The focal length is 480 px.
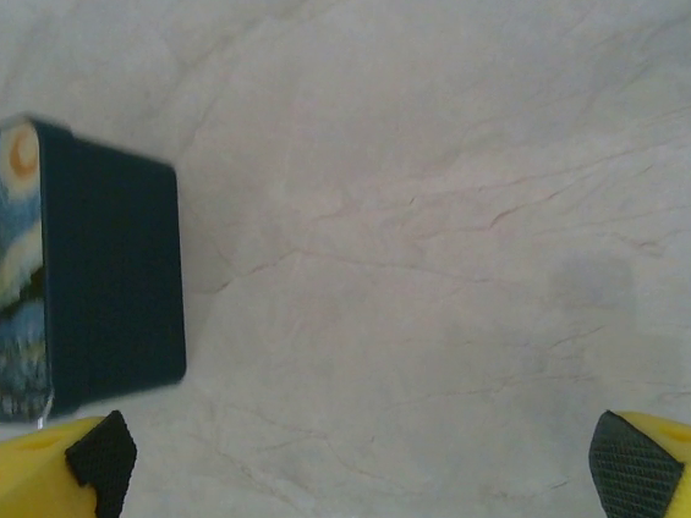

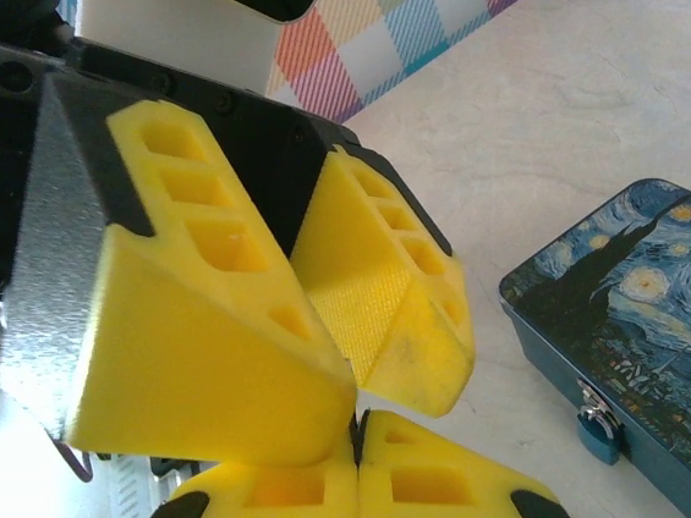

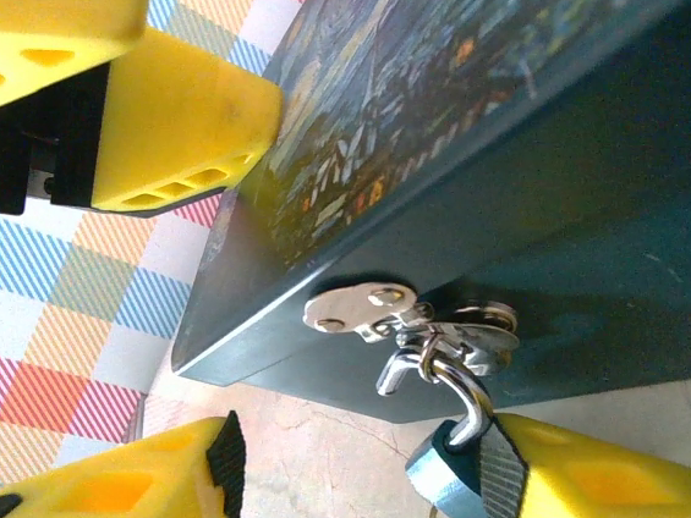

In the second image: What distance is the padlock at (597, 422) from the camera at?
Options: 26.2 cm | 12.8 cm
26.2 cm
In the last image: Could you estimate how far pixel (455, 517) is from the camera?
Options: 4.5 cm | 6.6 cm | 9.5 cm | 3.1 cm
9.5 cm
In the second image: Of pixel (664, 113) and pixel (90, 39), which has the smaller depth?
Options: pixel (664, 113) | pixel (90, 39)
pixel (90, 39)
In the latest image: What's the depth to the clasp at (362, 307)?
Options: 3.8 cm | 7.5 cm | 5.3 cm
7.5 cm
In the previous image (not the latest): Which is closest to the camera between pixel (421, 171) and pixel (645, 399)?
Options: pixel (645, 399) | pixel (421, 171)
pixel (645, 399)
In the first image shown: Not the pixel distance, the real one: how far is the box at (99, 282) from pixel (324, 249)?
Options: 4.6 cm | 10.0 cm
10.0 cm
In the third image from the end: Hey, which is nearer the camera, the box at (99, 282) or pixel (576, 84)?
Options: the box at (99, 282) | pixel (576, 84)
pixel (576, 84)
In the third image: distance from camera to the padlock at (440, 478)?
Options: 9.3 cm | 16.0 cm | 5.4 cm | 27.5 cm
9.3 cm
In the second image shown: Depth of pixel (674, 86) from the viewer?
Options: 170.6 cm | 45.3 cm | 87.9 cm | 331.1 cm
45.3 cm
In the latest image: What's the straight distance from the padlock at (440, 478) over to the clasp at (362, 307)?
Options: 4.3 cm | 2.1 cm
4.3 cm
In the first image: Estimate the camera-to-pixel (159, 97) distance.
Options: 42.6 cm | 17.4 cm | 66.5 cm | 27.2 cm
27.2 cm
